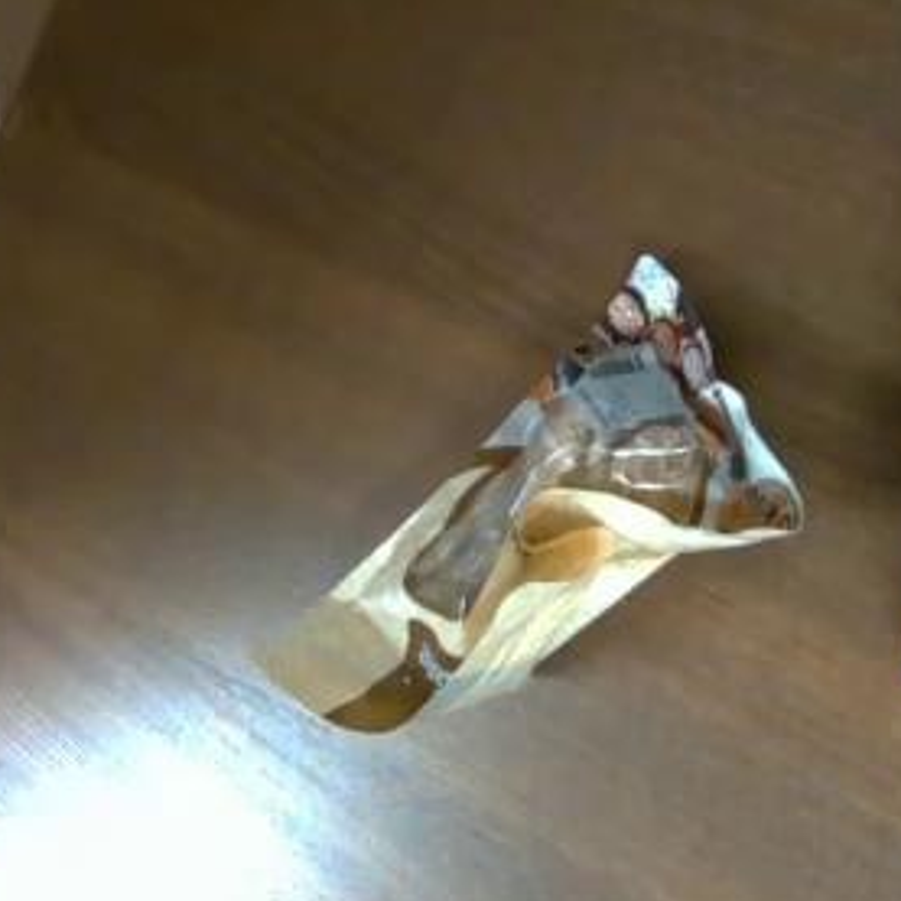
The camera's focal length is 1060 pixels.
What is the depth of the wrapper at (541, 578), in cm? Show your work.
Real size ~ 16.8 cm
Endpoints: (402, 723), (727, 386)
Size in the image = sqrt((727 - 402)**2 + (723 - 386)**2) = 468 px
Distance from the camera = focal length * real size / size in the image = 1060 * 16.8 / 468 = 38.1 cm
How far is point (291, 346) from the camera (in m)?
0.479
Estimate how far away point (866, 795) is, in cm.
37.9
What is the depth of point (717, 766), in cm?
39.9
